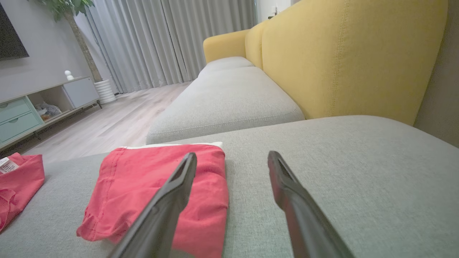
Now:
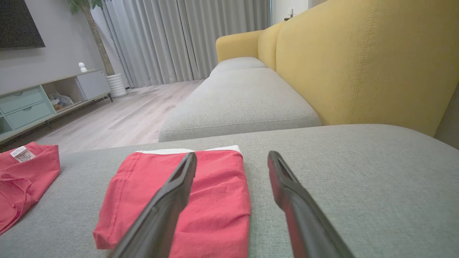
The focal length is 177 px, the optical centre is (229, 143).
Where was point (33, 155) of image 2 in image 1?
[16, 166]
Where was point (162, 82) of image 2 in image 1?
[151, 86]
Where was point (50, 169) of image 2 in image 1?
[34, 178]
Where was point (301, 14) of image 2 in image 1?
[283, 12]
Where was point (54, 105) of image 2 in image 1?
[42, 115]
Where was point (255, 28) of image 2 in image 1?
[241, 27]
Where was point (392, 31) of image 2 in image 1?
[364, 24]
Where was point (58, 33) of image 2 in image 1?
[42, 42]
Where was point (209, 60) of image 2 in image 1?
[198, 62]
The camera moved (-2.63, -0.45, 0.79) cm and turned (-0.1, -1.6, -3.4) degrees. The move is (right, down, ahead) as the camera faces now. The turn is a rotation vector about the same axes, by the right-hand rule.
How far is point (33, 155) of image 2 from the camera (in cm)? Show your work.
Same point in image 1: (16, 166)
Lens distortion: too large to triangulate
Depth ≈ 33.3 cm
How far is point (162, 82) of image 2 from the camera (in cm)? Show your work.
Same point in image 1: (151, 86)
Lens distortion: small
Corrected for the turn = (151, 86) rotated by (0.1, 1.6, 3.4) degrees = (160, 82)
Shift in x = 160 - 162 = -2 px, too small to triangulate
Depth ≈ 363.8 cm
